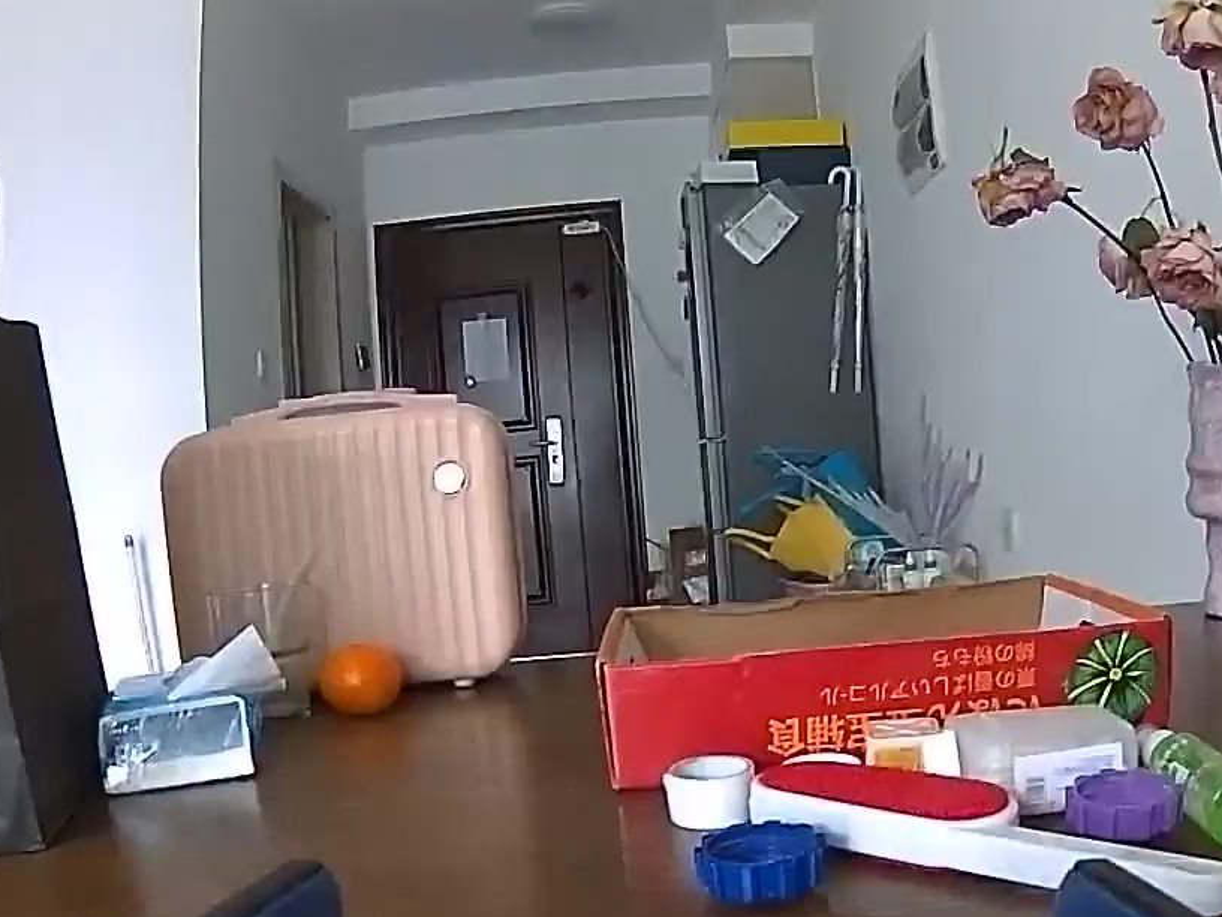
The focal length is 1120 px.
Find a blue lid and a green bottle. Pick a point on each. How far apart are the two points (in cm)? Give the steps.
Blue lid: at (757, 865), depth ≈ 42.9 cm
Green bottle: at (1210, 782), depth ≈ 44.6 cm
Difference across the image ≈ 20.1 cm
Depth difference = 44.6 − 42.9 = 1.7 cm
Total distance = √(difference across the image² + depth difference²) = √(20.1² + 1.7²) = 20.2 cm
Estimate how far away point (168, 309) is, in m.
2.841
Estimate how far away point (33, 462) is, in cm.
63.7
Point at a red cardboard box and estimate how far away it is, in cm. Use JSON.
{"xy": [890, 694], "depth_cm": 59.4}
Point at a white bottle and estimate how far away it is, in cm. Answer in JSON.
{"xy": [1037, 751], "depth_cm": 49.6}
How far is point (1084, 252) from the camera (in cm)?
179.1
